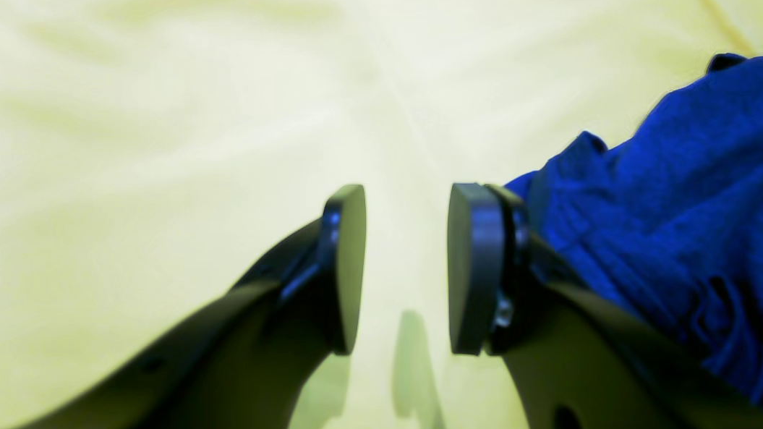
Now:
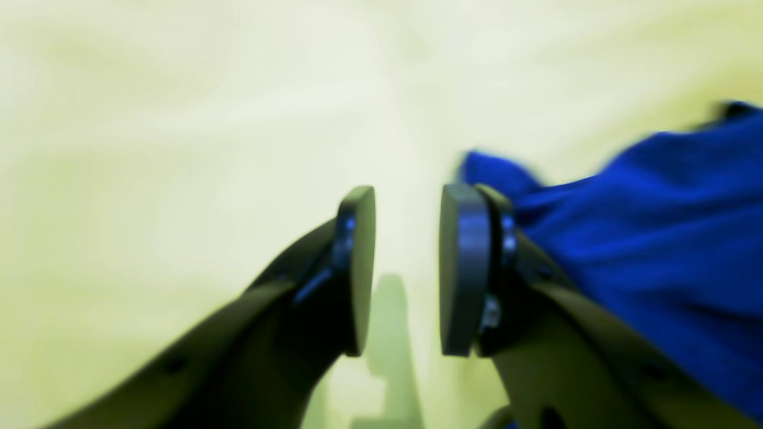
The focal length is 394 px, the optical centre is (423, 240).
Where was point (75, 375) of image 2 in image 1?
hidden
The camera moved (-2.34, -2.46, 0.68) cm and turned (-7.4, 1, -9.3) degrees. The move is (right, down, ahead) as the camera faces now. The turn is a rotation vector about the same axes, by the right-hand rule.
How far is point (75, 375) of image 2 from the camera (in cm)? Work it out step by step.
Same point in image 1: hidden, so can't triangulate
Depth ~ 16.6 cm
